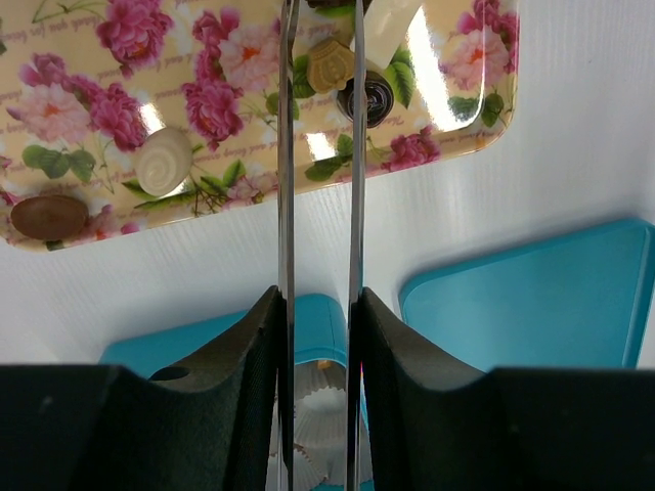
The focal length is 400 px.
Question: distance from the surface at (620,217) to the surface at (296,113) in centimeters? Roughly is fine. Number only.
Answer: 23

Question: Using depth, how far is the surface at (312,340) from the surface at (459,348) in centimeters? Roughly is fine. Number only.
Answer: 14

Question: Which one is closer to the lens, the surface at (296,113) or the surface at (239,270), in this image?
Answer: surface at (296,113)

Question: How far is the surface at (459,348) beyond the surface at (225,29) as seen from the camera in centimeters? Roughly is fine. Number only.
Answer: 13

